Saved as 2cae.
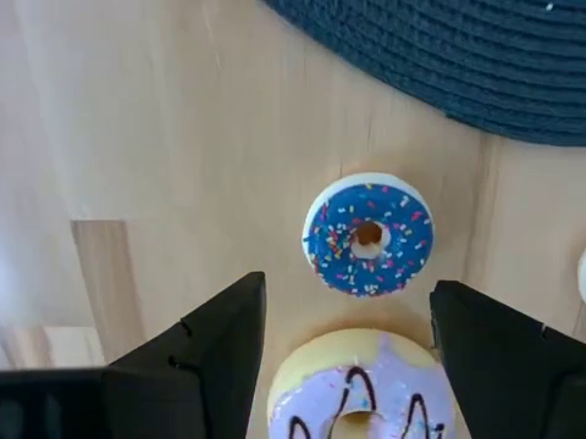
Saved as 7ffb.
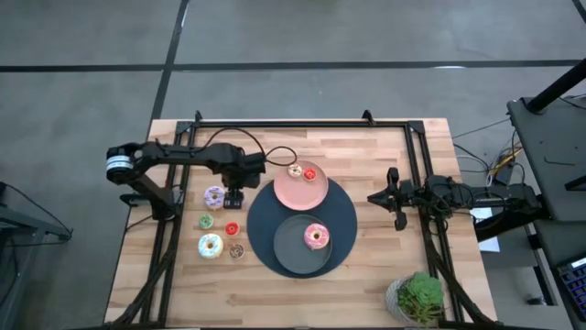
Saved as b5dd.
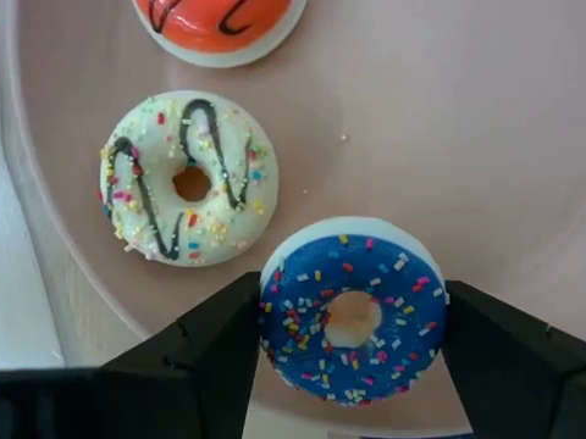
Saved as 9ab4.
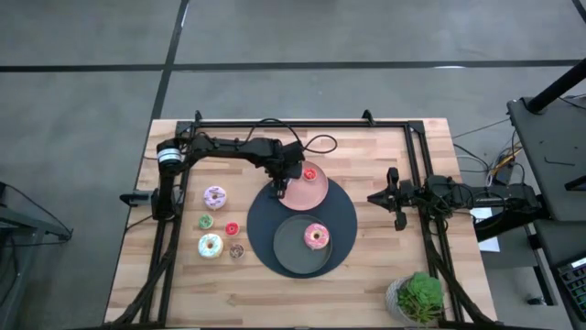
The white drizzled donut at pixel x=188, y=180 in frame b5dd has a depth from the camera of eleven centimetres.
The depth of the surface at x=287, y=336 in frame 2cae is eighteen centimetres.
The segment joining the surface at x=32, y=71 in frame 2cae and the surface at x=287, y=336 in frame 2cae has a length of fourteen centimetres.
